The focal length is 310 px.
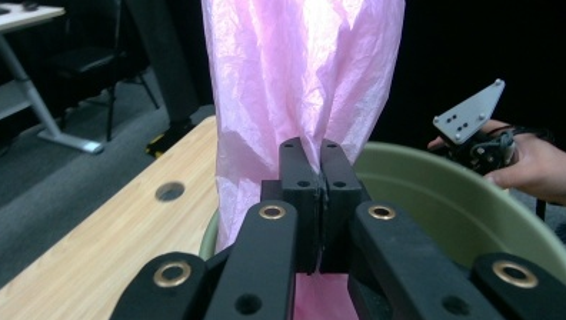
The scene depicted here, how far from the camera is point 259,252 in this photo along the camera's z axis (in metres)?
0.06

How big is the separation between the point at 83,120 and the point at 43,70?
0.35m

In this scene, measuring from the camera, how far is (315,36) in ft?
0.35

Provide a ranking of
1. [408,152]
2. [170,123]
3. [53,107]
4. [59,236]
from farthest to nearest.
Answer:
[53,107], [170,123], [59,236], [408,152]

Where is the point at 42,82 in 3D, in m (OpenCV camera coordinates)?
(-1.429, -0.463, 1.812)

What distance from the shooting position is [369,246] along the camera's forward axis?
2.64 inches

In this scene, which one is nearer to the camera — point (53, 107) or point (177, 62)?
point (177, 62)

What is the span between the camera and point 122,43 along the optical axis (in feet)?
5.84

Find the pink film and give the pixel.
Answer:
[300,80]

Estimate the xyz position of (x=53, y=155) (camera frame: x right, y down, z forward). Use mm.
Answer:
(-1286, -28, 1713)

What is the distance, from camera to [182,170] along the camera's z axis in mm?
565

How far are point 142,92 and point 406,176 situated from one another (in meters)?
2.39

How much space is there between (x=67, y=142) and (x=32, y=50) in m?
0.56

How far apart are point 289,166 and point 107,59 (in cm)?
192.8

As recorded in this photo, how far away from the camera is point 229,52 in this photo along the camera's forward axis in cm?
12.5

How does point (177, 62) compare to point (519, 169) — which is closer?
point (519, 169)

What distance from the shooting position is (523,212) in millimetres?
202

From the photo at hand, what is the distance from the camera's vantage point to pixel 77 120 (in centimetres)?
197.5
